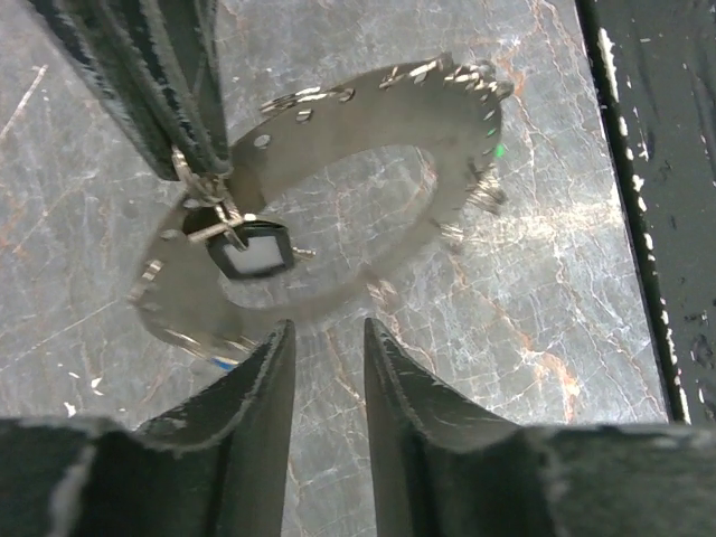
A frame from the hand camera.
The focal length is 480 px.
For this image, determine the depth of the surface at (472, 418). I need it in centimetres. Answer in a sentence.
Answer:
The surface at (472, 418) is at a depth of 7.7cm.
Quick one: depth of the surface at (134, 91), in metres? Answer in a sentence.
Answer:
The distance between the lens and the surface at (134, 91) is 0.079m.
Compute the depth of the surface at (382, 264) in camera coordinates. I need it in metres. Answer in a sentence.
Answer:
The camera is separated from the surface at (382, 264) by 0.288m.
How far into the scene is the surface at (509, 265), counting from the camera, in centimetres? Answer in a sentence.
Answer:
The surface at (509, 265) is at a depth of 27.7cm.
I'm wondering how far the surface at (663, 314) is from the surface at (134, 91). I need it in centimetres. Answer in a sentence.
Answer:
The surface at (134, 91) and the surface at (663, 314) are 27.4cm apart.
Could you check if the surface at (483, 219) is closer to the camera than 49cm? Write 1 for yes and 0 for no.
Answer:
1
